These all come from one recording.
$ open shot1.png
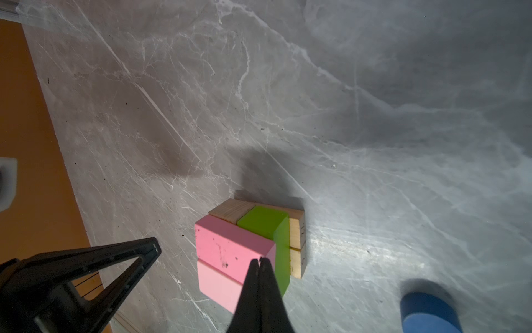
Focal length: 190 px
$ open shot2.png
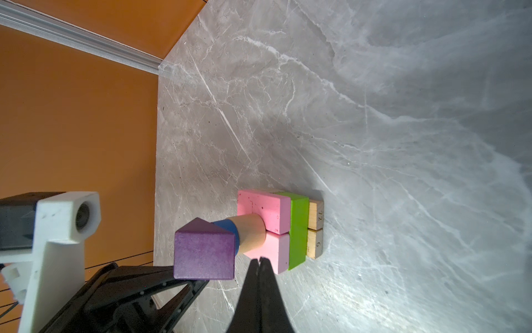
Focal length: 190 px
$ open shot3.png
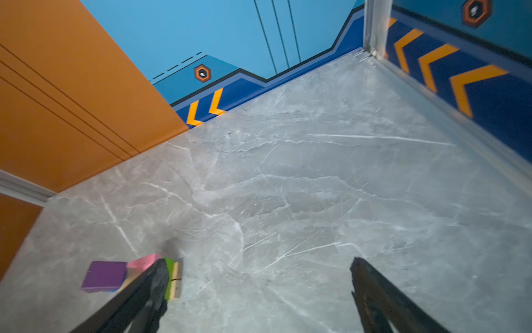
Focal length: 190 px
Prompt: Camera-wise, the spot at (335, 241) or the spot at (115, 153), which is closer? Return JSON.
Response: {"estimate": "spot at (335, 241)"}

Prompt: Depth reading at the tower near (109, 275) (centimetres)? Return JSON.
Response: {"estimate_cm": 24.6}

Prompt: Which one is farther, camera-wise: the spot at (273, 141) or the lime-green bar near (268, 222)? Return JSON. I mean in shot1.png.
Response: {"estimate": "spot at (273, 141)"}

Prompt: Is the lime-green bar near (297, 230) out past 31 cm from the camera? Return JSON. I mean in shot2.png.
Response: {"estimate": false}

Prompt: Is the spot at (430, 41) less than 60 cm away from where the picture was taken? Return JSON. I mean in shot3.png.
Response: {"estimate": true}

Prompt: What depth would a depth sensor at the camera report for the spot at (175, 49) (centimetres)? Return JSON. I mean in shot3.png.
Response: {"estimate_cm": 45.4}

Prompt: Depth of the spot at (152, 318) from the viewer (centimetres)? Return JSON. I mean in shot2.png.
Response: {"estimate_cm": 16.2}

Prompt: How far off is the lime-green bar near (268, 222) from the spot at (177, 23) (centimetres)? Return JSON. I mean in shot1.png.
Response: {"estimate_cm": 19.5}

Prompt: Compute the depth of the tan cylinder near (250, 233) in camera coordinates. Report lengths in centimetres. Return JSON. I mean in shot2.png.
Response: {"estimate_cm": 15.6}

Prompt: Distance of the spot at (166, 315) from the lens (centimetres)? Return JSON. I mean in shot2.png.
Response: {"estimate_cm": 15.6}

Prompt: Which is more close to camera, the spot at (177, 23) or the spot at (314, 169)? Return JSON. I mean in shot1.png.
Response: {"estimate": "spot at (314, 169)"}

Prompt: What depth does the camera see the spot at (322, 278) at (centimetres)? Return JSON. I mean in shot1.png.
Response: {"estimate_cm": 16.1}

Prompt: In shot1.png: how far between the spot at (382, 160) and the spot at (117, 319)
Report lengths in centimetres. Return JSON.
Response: {"estimate_cm": 75.7}

